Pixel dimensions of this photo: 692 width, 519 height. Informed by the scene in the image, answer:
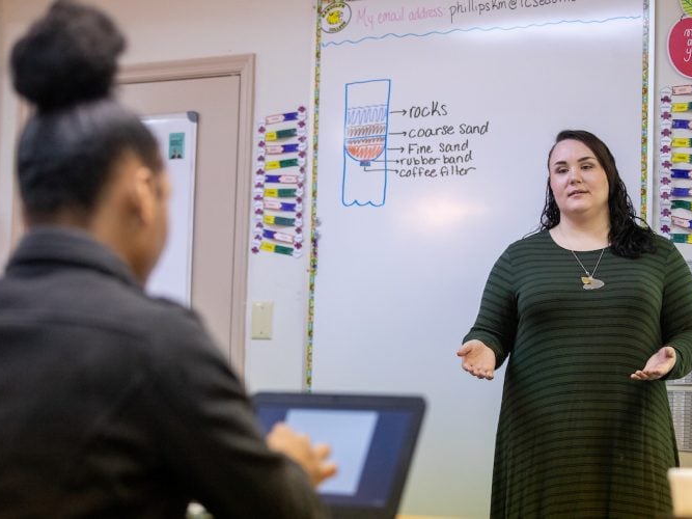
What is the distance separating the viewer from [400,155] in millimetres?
3404

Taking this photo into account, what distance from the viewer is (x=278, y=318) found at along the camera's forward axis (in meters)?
3.55

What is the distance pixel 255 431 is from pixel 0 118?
11.8 feet

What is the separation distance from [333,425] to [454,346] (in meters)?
2.04

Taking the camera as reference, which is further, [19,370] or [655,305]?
[655,305]

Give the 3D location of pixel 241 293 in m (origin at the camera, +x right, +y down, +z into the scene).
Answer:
(-0.40, 0.13, 3.62)

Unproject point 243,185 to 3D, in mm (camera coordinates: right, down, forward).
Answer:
(-401, -289, 3650)

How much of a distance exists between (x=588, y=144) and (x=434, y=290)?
828 mm

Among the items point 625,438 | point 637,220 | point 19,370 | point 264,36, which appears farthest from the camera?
point 264,36

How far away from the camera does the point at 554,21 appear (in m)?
3.19

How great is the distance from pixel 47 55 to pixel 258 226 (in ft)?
8.60

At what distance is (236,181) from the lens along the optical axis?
12.1ft

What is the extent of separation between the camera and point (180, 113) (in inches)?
150

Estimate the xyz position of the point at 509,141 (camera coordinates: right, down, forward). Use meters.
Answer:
(0.57, -0.41, 3.22)

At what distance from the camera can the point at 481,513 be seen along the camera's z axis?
3.16 metres

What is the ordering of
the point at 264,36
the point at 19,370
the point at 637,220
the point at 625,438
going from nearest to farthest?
the point at 19,370, the point at 625,438, the point at 637,220, the point at 264,36

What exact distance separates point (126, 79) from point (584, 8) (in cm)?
191

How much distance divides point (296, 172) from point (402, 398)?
2391 millimetres

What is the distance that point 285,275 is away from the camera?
3.56m

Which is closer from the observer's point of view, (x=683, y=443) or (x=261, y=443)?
(x=261, y=443)

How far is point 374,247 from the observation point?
135 inches

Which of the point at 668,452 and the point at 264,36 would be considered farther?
the point at 264,36

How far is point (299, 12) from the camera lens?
3.62m
